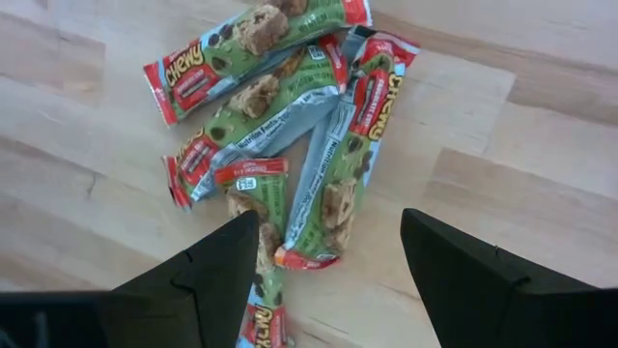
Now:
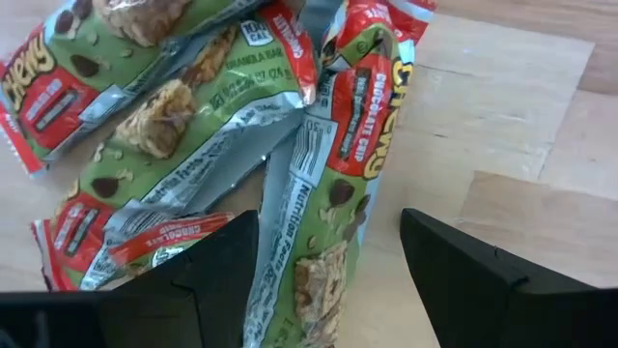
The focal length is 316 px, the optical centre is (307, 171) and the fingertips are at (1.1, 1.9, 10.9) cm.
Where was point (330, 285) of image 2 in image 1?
[343, 205]
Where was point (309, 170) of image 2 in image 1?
[338, 133]
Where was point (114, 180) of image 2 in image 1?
[223, 129]
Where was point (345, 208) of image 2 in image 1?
[356, 154]
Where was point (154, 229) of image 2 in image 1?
[239, 164]
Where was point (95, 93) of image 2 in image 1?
[218, 79]
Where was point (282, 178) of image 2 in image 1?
[321, 139]
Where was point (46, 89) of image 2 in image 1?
[194, 74]
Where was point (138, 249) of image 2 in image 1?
[228, 176]
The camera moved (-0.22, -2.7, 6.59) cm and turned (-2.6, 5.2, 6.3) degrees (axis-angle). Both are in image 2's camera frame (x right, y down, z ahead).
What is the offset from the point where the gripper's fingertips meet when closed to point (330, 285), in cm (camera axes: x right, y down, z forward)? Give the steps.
Same point in image 1: (343, 205)
Lens distortion: small
With the camera's turn undone = (343, 205) rotated by (2.6, -5.2, -6.3) degrees = (317, 188)
Parallax in y = 188 − 285 = -97 px
Pixels from centre = 188 − 171 = 17 px
Depth = (focal length × move down − pixels from centre × move ahead) / parallax = (316 × (-2.7) − 17 × 6.59) / (-97) = (-853.2 − 112.03) / (-97) = -965.23 / (-97) = 10.0 cm
Right of the camera = (x − centre x) × depth / focal length = (330 − 307) × 10.0 / 316 = 0.7 cm
Down from the camera = (y − centre y) × depth / focal length = (285 − 171) × 10.0 / 316 = 3.6 cm
Offset = (right, down, depth) − fingertips = (0.7, 3.6, 10.0) − (1.1, 1.9, 10.9) = (-0.4, 1.7, -0.9) cm
Would closing now pinch that exact spot? maybe
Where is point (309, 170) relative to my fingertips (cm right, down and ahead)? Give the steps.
Same point in image 1: (338, 133)
Lens distortion: small
With the camera's turn undone = (338, 133) rotated by (2.6, -5.2, -6.3) degrees = (304, 117)
Parallax in y = 117 − 170 = -53 px
Pixels from centre = 117 − 171 = -54 px
Depth = (focal length × move down − pixels from centre × move ahead) / parallax = (316 × (-2.7) − (-54) × 6.59) / (-53) = (-853.2 − (-355.86)) / (-53) = -497.34 / (-53) = 9.4 cm
Right of the camera = (x − centre x) × depth / focal length = (309 − 307) × 9.4 / 316 = 0.1 cm
Down from the camera = (y − centre y) × depth / focal length = (170 − 171) × 9.4 / 316 = 0.0 cm
Offset = (right, down, depth) − fingertips = (0.1, 0.0, 9.4) − (1.1, 1.9, 10.9) = (-1.0, -1.9, -1.5) cm
Would closing now pinch that exact spot? no
